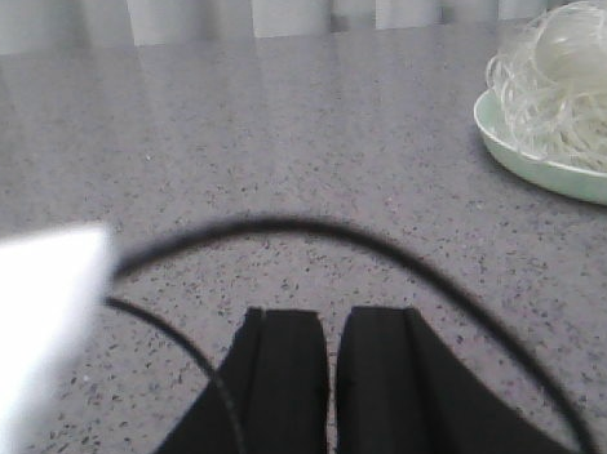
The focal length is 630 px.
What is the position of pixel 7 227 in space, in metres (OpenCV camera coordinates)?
(-0.153, 0.000, 0.338)

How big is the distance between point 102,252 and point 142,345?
0.057 m

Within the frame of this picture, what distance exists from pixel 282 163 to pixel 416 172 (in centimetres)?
8.1

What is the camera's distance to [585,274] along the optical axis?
249mm

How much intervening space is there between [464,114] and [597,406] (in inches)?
10.46

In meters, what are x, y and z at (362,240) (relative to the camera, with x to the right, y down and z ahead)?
(0.021, 0.005, 0.225)

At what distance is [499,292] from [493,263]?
0.066 feet

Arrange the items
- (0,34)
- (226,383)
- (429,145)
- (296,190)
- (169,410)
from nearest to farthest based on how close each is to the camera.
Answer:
(226,383) → (169,410) → (296,190) → (429,145) → (0,34)

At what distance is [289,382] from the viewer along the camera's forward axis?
92 mm

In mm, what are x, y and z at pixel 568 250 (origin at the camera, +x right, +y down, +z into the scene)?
(112, 10, 264)

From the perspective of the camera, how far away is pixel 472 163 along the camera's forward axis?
35.1 cm

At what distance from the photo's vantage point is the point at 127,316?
9.95 inches

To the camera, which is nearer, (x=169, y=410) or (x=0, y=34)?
(x=169, y=410)

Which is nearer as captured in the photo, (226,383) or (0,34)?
(226,383)

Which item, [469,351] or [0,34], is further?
[0,34]

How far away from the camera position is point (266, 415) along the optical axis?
3.36 inches

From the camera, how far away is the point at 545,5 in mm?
664

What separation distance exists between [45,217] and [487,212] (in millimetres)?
229

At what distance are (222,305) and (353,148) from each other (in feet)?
0.542

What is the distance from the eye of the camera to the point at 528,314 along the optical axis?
231 millimetres

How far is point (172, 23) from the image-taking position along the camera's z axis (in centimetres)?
68.3

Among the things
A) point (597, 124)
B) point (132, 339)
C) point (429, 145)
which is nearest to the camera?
point (132, 339)

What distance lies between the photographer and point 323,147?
39.4cm
